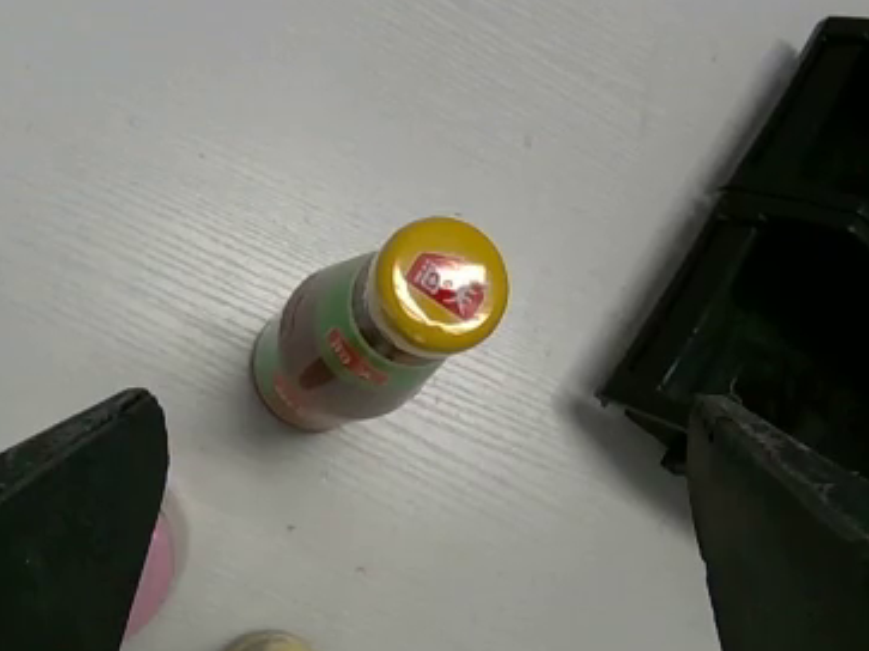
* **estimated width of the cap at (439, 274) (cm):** 3.2
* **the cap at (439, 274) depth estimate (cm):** 22.0
